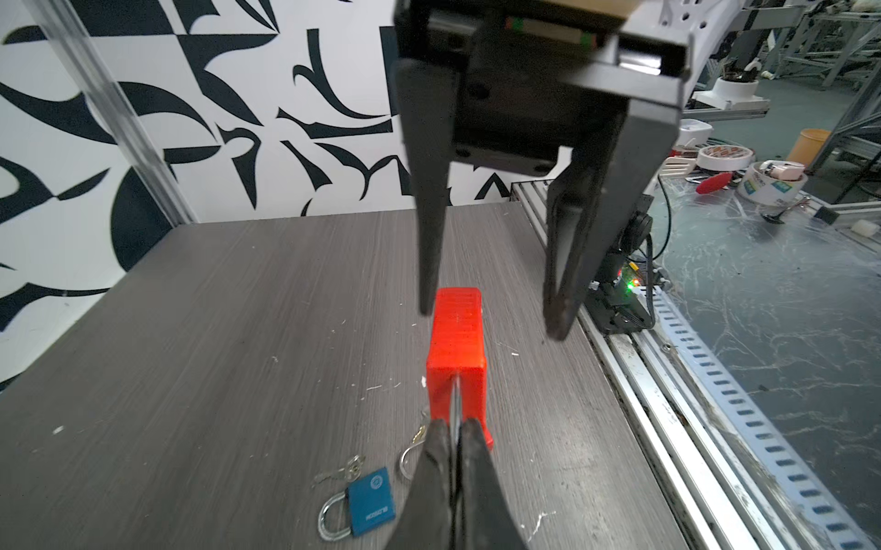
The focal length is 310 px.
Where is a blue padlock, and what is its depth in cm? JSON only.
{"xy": [371, 503], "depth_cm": 26.0}
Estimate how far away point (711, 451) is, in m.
0.294
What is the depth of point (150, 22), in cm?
48.6
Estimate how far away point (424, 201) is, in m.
0.102
